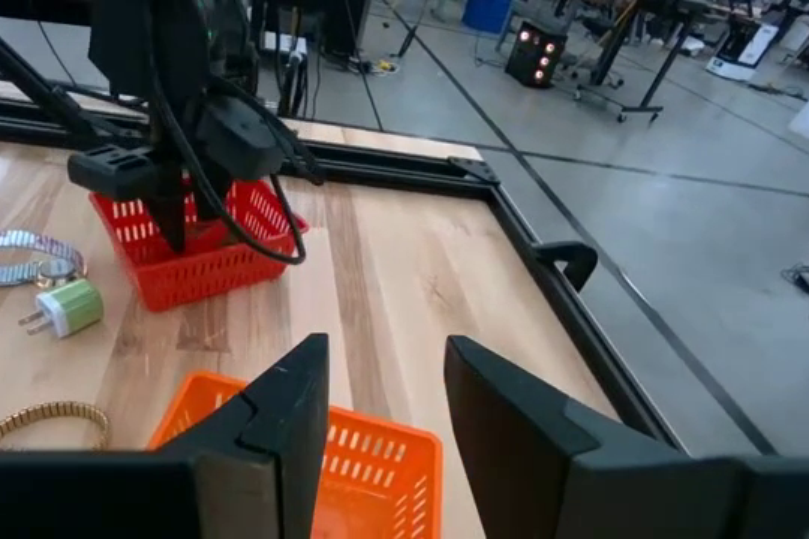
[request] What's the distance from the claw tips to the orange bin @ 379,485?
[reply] 0.225 m
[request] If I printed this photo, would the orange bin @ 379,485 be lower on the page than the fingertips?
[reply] yes
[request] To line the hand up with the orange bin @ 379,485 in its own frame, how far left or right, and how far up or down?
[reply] right: 0.012 m, down: 0.175 m
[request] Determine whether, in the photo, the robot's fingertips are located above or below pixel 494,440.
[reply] above
